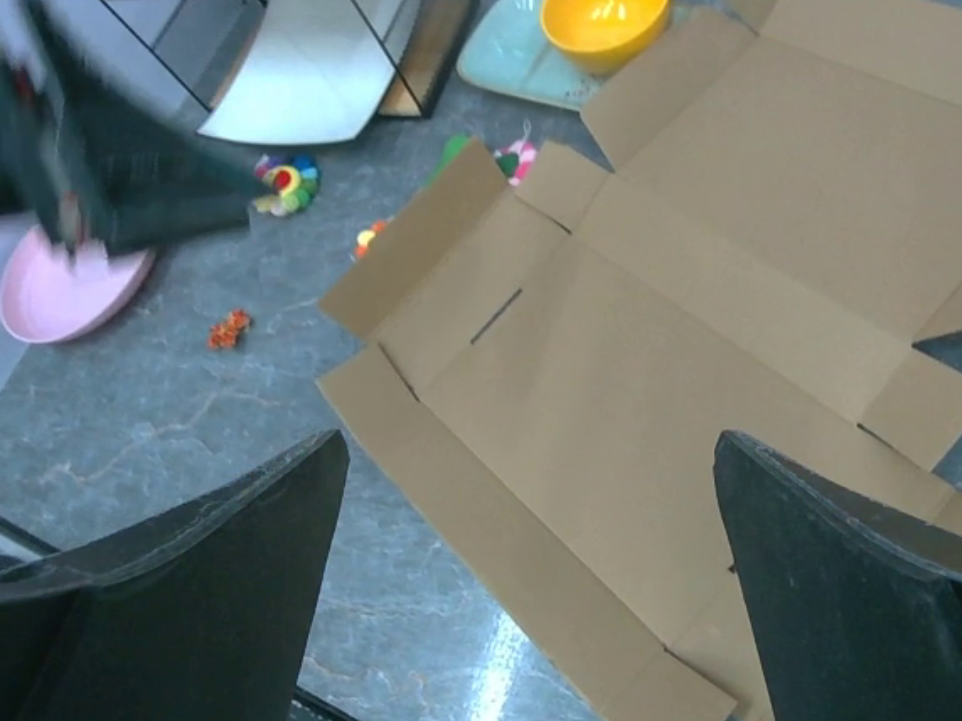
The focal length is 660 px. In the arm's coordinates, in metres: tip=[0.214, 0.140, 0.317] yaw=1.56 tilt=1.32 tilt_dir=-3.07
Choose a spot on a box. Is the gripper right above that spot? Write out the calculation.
Box: at (839, 187)
Where the gripper would land: (678, 586)
Error right in the image ≈ 0.145 m
Error up in the image ≈ 0.276 m
Image right, in the arm's axes = (cos(yaw), sin(yaw)) = (cos(1.56), sin(1.56)) = (0.011, 1.000)
Image up, in the arm's axes = (-sin(yaw), cos(yaw)) = (-1.000, 0.011)
Move = error right * image right + error up * image up = 0.145 * (0.011, 1.000) + 0.276 * (-1.000, 0.011) = (-0.274, 0.148) m
New position = tip + move = (0.214, 0.140) + (-0.274, 0.148) = (-0.060, 0.288) m
Distance to move = sqrt((-0.274)^2 + 0.148^2) = 0.311 m
Lined up (within 0.02 m)? 0.311 >= 0.02, so no
